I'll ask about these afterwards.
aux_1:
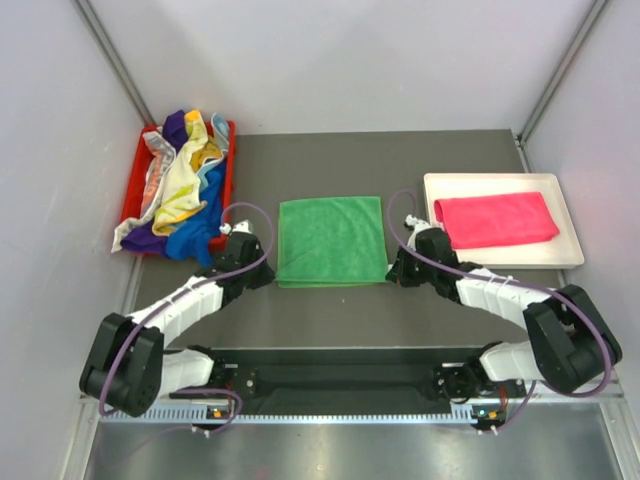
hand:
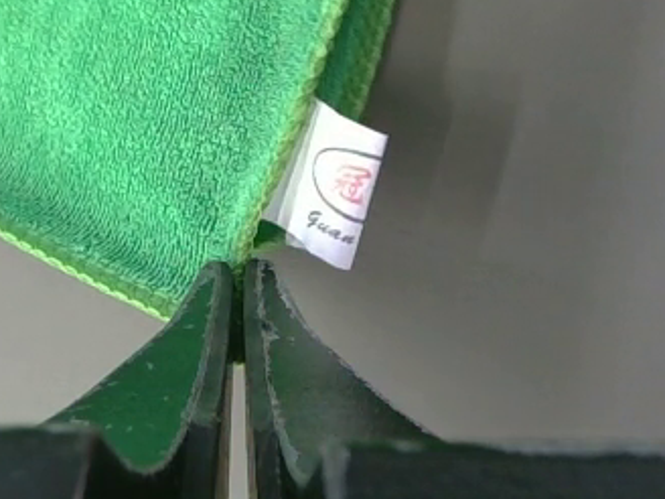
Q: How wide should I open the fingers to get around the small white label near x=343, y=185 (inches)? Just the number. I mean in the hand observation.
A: 0.7
